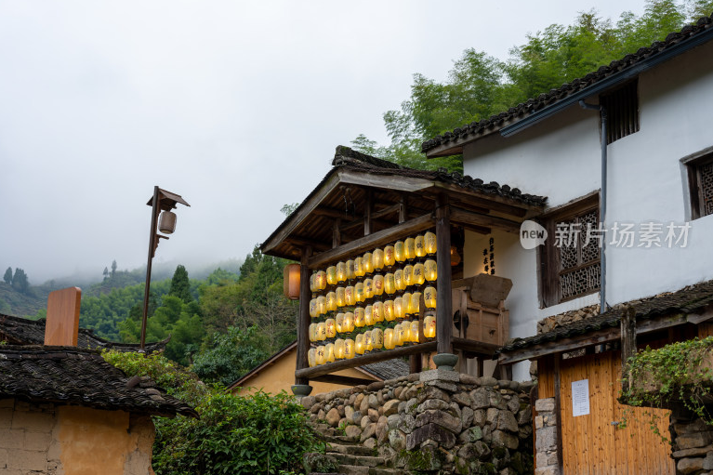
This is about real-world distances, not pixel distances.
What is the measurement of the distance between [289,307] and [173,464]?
22.0 meters

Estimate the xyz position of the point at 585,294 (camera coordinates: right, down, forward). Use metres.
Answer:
(4.18, 1.04, 14.69)

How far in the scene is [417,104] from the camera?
25.3m

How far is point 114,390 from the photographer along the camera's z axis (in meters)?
10.3

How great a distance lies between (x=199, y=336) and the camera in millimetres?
42245

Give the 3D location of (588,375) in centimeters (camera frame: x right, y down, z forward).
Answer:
(356, 211, 1231)

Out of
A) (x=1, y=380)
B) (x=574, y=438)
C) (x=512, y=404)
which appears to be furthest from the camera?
(x=512, y=404)

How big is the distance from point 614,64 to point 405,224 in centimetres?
486

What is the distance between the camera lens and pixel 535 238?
15.8m

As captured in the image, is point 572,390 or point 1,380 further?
point 572,390

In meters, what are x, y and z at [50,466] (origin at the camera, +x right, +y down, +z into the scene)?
(-3.84, 2.87, 10.08)

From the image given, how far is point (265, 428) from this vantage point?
1351 cm

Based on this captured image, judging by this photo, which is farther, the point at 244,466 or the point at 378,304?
the point at 378,304

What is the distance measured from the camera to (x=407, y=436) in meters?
14.2

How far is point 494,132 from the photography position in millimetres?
16798

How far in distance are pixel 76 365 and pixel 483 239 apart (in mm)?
9188

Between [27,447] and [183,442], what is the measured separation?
4.27 metres

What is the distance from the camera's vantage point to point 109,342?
81.8 ft

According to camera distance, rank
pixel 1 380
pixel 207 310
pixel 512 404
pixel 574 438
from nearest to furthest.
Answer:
pixel 1 380, pixel 574 438, pixel 512 404, pixel 207 310

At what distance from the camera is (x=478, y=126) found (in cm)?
1702

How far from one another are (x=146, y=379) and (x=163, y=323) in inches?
1413

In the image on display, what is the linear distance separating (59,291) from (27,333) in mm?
11146

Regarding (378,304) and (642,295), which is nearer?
(642,295)
